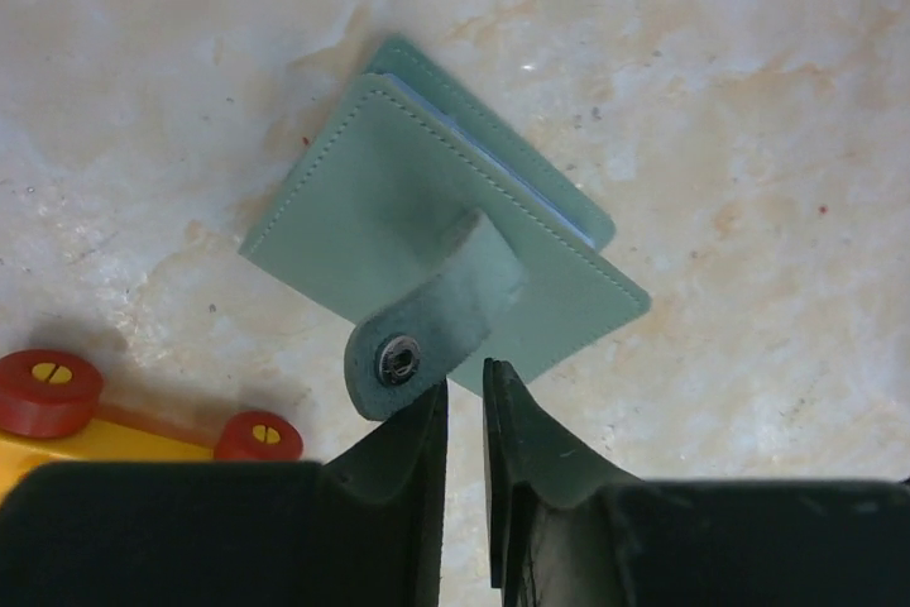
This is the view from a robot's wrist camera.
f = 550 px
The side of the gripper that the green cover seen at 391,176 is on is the left.
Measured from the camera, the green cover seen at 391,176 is 14 cm away.
